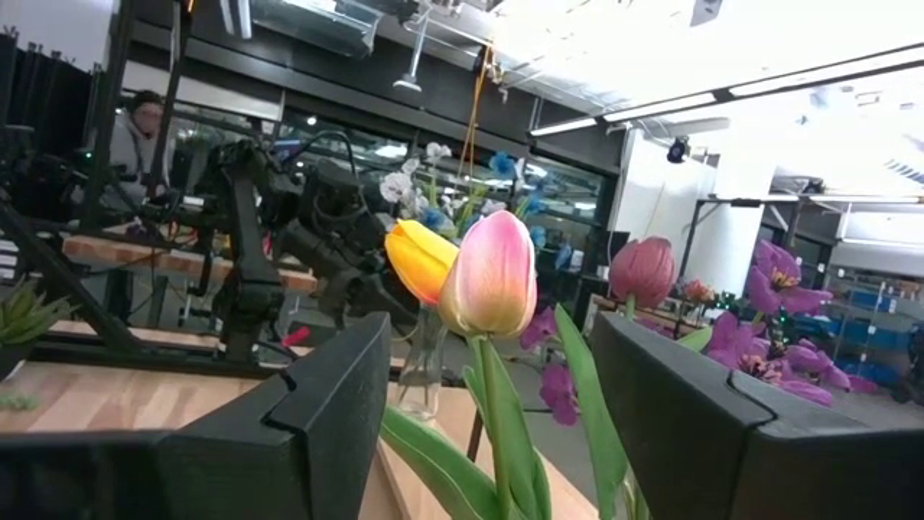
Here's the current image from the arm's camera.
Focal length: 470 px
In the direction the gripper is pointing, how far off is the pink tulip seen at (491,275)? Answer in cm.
Around 5.8 cm.
